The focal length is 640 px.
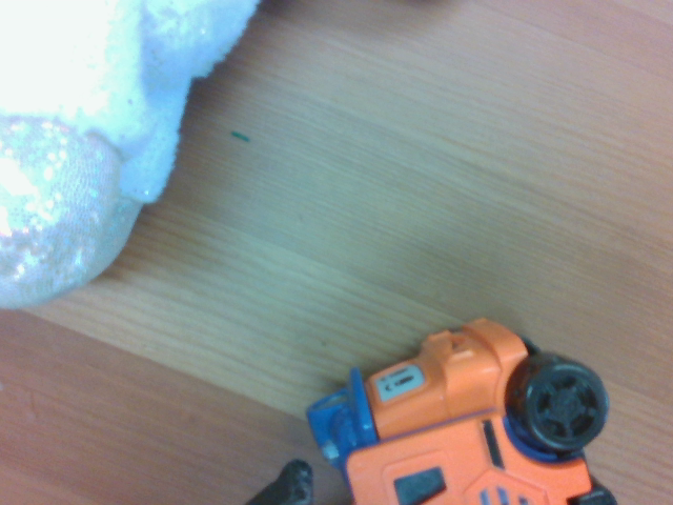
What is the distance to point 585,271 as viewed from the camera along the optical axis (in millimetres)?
170

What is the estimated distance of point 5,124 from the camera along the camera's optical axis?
0.107 meters

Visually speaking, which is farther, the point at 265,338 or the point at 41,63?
the point at 265,338

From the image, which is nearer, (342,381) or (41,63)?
(41,63)

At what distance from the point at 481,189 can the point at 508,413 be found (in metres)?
0.059

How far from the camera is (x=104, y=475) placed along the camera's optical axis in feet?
0.560

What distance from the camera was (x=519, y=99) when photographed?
0.556 ft

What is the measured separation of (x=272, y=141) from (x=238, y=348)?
0.055 metres

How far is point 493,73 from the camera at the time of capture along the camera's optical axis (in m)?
0.169

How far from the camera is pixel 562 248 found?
0.559ft

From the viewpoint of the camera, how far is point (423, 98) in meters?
0.169

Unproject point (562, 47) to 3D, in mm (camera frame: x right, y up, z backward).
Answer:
(59, 52, -169)

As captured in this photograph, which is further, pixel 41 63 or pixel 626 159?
pixel 626 159

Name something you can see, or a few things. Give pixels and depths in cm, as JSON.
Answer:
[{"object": "toy car", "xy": [473, 422], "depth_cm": 13.9}]

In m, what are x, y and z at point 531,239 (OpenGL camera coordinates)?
(0.051, 0.002, -0.170)

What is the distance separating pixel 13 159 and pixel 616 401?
15.3cm

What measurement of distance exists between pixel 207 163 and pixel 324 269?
42 millimetres

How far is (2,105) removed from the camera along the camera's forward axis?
107 mm
